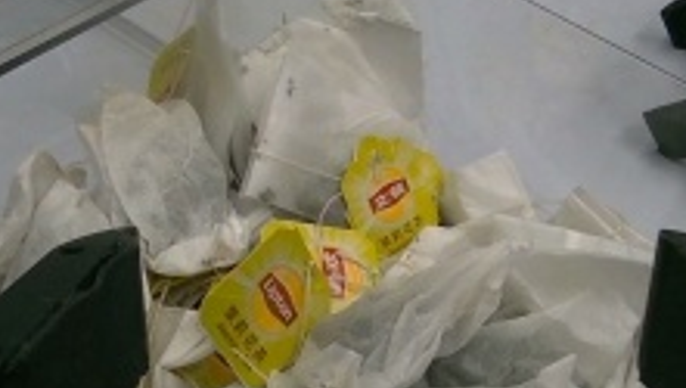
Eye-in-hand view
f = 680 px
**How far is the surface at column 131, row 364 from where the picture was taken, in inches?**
I'd say 3.6 in.

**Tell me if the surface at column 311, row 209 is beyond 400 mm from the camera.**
No

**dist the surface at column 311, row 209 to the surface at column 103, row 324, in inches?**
My estimate is 4.0 in.

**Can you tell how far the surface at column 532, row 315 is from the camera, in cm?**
Maybe 15.5 cm.

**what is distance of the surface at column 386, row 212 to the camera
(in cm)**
It's about 19.2 cm away.

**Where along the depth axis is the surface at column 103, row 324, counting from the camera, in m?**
It's 0.082 m away.

